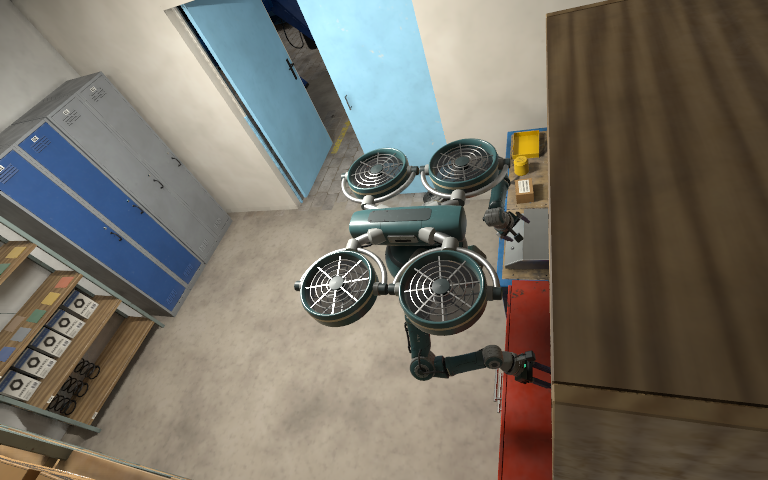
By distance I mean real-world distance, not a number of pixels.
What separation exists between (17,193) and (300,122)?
7.766ft

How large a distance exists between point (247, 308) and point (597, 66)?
335.2cm

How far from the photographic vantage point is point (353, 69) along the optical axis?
2880 millimetres

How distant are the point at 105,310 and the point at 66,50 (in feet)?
7.04

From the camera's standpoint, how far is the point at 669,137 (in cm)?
54.2

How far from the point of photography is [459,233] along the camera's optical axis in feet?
3.89

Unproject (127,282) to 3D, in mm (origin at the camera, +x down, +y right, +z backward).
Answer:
(355, -2142, -3297)

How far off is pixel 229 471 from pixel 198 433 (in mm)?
429

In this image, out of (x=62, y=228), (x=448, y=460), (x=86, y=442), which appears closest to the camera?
(x=448, y=460)

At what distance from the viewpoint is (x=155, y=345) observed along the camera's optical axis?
356.8 centimetres

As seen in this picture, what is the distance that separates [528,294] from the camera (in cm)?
159.6

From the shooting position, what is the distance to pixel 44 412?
280.3cm

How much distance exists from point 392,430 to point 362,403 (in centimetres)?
27.7

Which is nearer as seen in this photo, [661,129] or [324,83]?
[661,129]

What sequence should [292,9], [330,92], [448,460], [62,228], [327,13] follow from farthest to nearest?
[330,92]
[292,9]
[62,228]
[327,13]
[448,460]

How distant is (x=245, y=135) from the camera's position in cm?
350.5

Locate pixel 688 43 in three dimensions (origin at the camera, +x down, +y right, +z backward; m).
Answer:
(-0.326, 0.505, -0.655)

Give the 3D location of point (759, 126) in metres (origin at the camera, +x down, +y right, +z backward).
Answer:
(-0.146, 0.483, -0.508)

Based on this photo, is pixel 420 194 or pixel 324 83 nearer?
pixel 420 194

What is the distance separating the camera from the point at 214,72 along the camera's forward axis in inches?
123.75

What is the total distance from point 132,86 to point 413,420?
136.89 inches

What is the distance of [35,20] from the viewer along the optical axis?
304.9cm

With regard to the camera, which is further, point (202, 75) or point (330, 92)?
point (330, 92)
